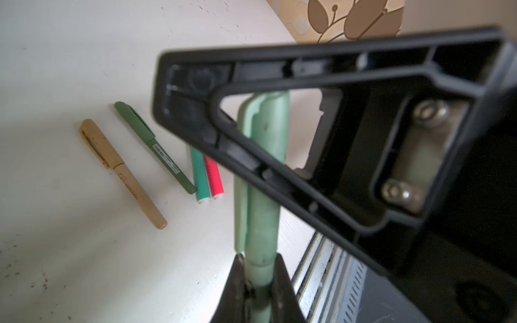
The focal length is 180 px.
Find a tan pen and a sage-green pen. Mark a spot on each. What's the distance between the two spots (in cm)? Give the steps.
Tan pen: pixel (92, 135), depth ~ 19.0 cm
Sage-green pen: pixel (126, 111), depth ~ 21.9 cm
Difference in the image plane ~ 3.4 cm
Depth difference = 21.9 - 19.0 = 2.9 cm
Distance = sqrt(difference in the image plane**2 + depth difference**2) = sqrt(3.4**2 + 2.9**2) = 4.5 cm
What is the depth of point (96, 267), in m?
0.161
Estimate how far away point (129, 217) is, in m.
0.188
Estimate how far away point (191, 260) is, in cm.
20.1
